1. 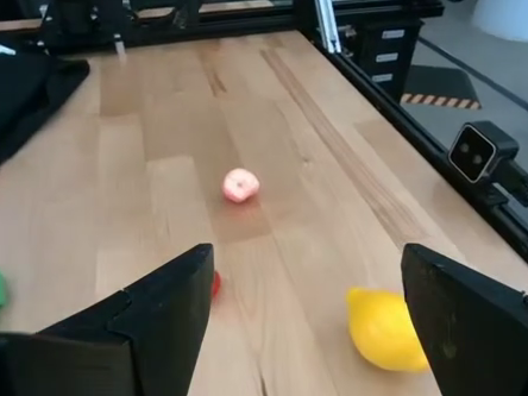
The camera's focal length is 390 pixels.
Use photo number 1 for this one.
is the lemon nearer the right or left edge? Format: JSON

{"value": "right"}

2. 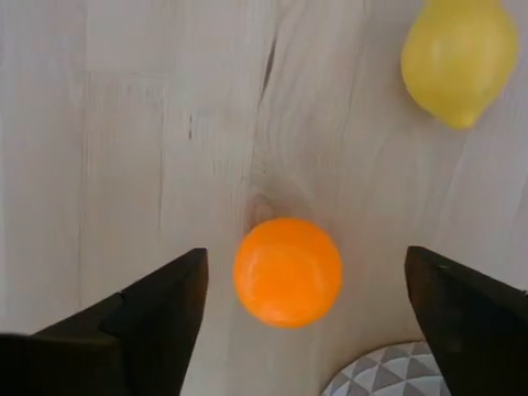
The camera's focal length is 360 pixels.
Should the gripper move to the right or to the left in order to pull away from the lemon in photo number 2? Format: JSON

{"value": "left"}

